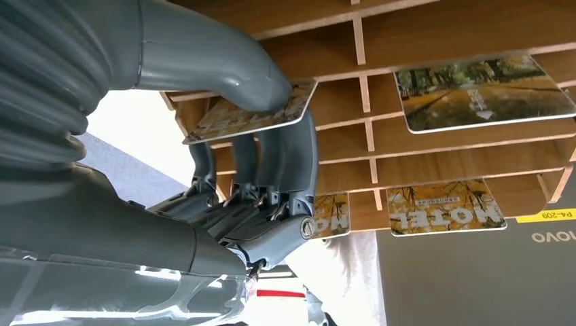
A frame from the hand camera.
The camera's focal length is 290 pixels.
**depth of point (238,13)**
12.6 centimeters

**Camera-to-point (471,225) range?**
14.4 centimeters

**Which one is deeper in the image, point (441,122) or point (341,95)?**
Point (341,95)

